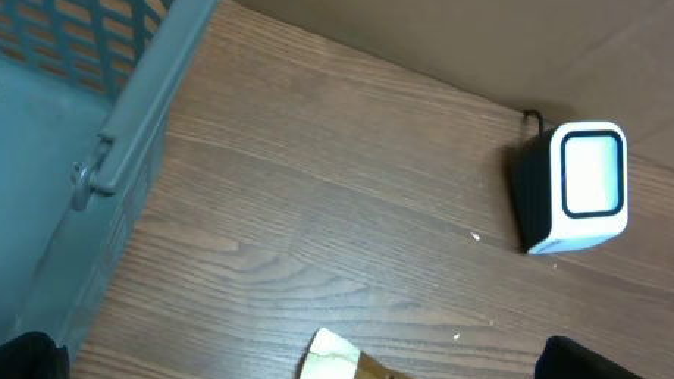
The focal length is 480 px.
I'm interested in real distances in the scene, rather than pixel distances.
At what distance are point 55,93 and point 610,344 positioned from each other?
0.609 metres

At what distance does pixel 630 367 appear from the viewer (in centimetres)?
52.6

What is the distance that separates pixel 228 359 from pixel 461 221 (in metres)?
0.278

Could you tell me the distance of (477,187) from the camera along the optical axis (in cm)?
54.1

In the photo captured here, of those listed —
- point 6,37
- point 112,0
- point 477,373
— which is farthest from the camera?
point 477,373

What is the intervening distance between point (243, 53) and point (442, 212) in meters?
0.273

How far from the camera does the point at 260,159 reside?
47.8 cm

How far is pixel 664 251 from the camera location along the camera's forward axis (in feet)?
1.921

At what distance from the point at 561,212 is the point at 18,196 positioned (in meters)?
0.498

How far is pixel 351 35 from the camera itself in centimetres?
53.9

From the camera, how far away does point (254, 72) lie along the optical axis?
50.7 centimetres

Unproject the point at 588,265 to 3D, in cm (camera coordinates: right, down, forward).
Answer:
(27.5, 8.3, 55.1)

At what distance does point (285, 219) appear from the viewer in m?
0.467

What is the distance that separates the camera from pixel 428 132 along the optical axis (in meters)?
0.545

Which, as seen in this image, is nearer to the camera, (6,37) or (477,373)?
(6,37)

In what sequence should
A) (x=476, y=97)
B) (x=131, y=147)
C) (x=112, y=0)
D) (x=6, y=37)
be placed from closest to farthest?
(x=131, y=147)
(x=112, y=0)
(x=6, y=37)
(x=476, y=97)

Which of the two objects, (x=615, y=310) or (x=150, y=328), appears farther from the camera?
(x=615, y=310)

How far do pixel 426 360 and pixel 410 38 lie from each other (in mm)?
333

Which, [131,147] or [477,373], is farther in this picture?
[477,373]

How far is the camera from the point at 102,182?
6.07 inches

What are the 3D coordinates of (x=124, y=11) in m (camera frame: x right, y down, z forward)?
(-0.157, -0.132, 0.338)

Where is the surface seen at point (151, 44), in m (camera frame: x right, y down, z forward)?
(-0.070, -0.055, 0.174)

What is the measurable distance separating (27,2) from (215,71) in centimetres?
20.2
